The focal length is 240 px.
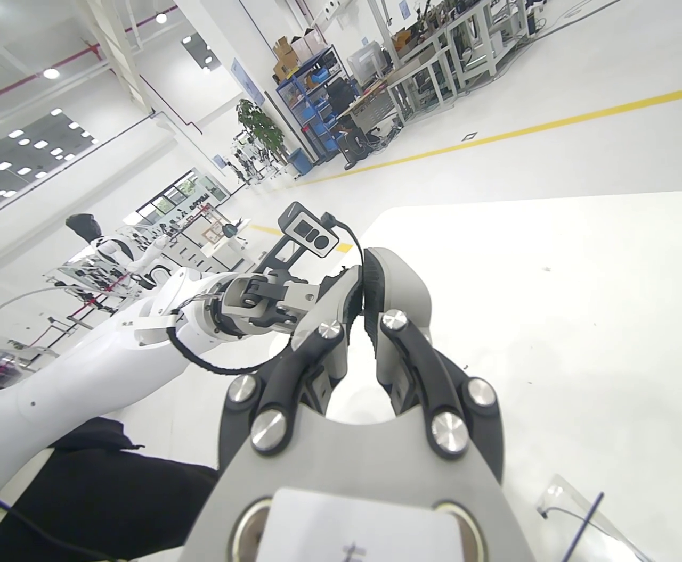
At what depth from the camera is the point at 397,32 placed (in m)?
3.583

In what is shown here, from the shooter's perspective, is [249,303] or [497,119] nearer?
[249,303]

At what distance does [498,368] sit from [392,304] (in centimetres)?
31.0

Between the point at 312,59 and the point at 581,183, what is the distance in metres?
4.709

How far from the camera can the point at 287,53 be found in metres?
4.156

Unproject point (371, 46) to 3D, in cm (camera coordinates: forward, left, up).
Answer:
(359.8, -14.5, 328.9)

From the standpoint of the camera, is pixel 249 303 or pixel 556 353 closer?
pixel 249 303

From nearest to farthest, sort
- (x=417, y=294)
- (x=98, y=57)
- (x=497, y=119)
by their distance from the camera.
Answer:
1. (x=417, y=294)
2. (x=497, y=119)
3. (x=98, y=57)

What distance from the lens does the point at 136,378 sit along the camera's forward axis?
282mm

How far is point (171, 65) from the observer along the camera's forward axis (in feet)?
16.669

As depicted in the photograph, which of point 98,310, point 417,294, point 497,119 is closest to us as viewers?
point 417,294

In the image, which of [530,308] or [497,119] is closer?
[530,308]

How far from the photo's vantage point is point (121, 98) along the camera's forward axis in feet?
16.039

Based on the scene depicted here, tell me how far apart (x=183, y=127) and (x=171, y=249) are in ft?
13.533

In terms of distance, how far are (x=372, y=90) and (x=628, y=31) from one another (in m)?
2.722

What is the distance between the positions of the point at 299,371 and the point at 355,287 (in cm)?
4.4

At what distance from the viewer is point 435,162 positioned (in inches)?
97.92

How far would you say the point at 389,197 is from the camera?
8.258 feet

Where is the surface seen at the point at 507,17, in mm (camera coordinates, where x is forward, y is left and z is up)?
(3064, -1887, 3170)

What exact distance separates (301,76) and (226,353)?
4.764 m

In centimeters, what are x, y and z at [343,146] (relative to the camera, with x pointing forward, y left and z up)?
(404.0, 31.0, 198.7)

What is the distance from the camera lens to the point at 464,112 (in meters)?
2.926

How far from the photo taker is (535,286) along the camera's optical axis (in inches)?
14.54
